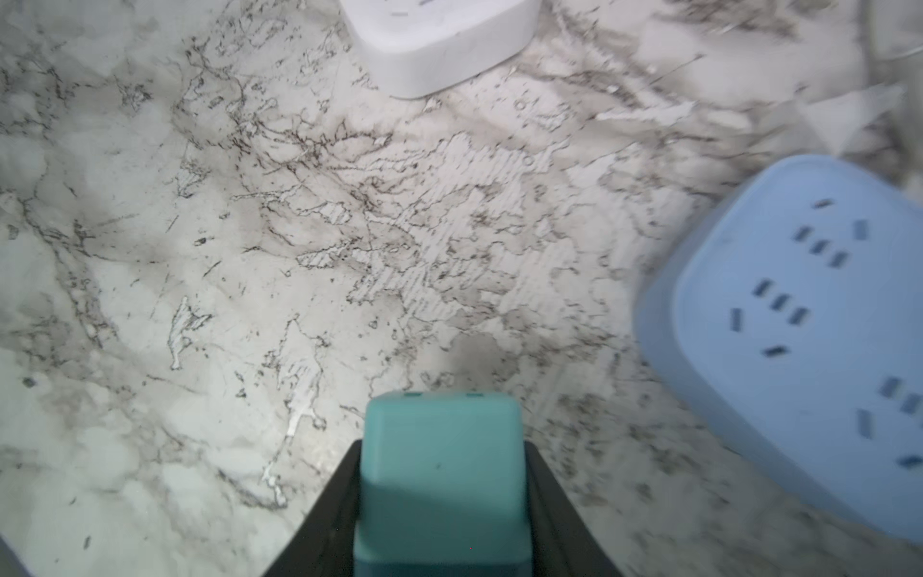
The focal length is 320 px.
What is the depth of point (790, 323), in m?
0.104
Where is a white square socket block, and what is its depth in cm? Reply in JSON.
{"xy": [428, 43], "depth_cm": 15.1}
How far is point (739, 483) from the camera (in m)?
0.122
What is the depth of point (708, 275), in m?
0.109
